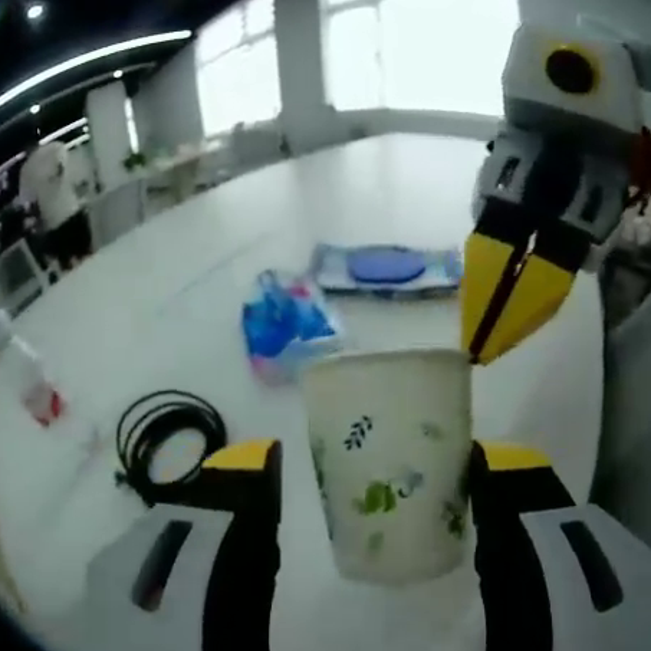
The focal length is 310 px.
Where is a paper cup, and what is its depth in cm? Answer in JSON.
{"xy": [391, 423], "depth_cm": 8.5}
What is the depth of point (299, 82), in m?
2.296
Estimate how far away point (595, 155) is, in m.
0.108
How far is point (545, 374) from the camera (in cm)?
26.1
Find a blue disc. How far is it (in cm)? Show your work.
Location: (378, 263)
Opposite edges: (348, 265), (424, 265)
Apparent span = 424 - 348 = 76 px
Real span ≈ 10.3 cm
Distance = focal length × real span / apparent span = 310 × 10.3 / 76 = 42.0 cm
